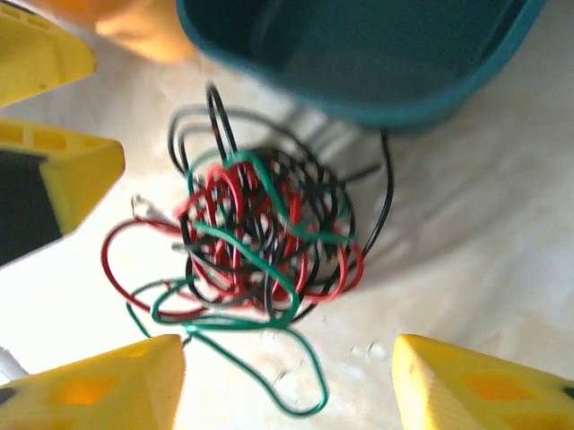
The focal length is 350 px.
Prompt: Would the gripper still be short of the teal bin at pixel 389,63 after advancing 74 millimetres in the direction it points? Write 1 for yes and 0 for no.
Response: 1

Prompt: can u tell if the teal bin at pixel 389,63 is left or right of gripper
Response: Right

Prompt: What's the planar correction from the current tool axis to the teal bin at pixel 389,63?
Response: Right by 58 millimetres, up by 65 millimetres

